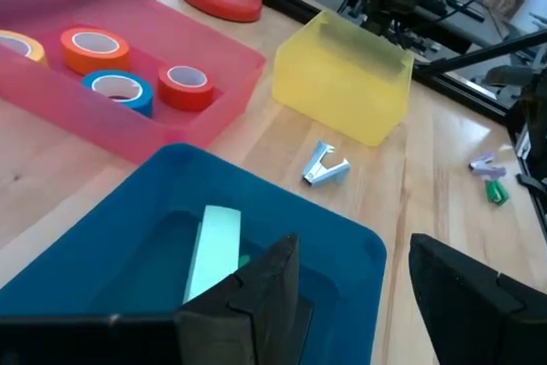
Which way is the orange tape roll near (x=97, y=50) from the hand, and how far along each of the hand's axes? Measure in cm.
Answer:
26.6 cm left, 7.4 cm up and 30.2 cm forward
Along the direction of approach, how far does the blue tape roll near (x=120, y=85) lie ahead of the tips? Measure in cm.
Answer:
Around 25.4 cm
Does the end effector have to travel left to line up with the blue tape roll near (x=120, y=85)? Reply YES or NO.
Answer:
YES
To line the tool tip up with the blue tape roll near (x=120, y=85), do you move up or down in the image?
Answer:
Up
